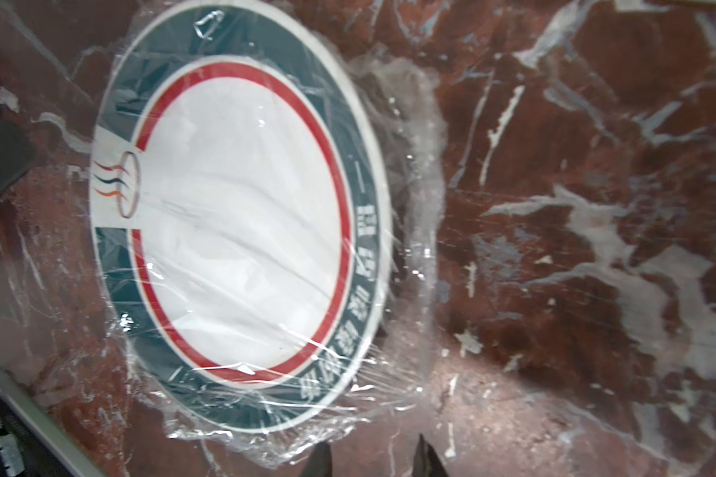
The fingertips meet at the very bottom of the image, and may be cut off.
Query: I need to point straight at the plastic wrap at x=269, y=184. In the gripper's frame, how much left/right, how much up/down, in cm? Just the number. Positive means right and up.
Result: [-4.7, 5.0]
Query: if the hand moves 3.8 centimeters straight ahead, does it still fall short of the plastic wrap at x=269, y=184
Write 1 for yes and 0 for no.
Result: 1
